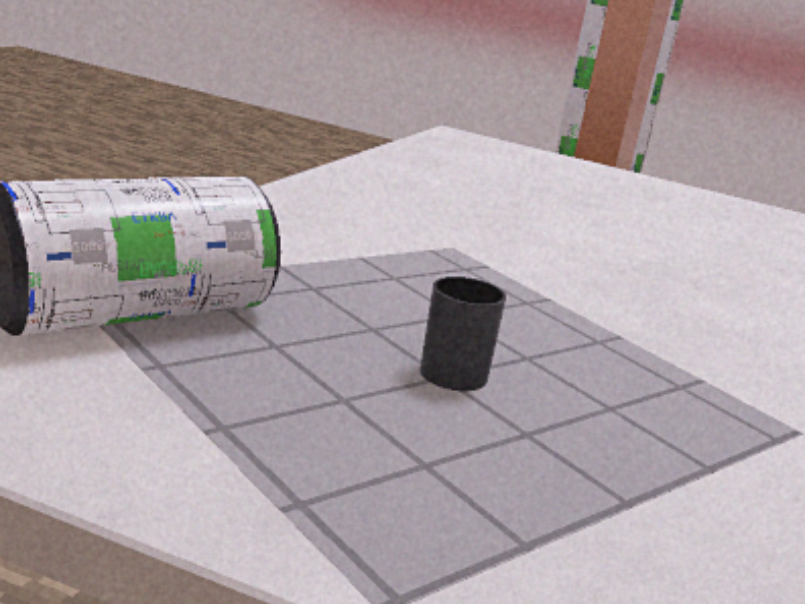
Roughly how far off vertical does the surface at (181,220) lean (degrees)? 43°
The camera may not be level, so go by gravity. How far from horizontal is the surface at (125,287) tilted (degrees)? 82°
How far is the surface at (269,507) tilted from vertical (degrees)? 88°
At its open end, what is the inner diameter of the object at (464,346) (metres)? 0.032 meters
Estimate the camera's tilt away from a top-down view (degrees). 68°
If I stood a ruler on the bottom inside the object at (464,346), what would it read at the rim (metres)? 0.037 meters
